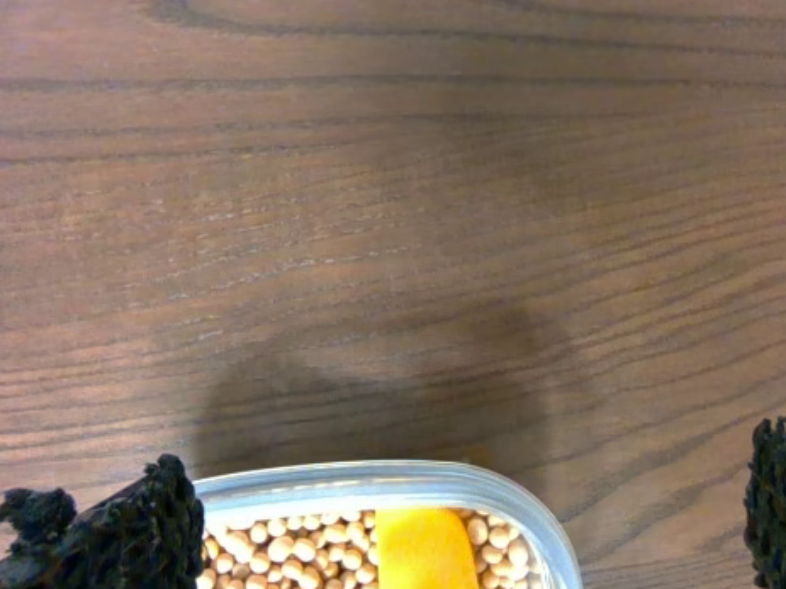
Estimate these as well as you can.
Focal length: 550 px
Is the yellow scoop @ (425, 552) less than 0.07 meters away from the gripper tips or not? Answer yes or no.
No.
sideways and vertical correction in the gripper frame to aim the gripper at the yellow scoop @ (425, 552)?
Left 0.010 meters, down 0.070 meters.
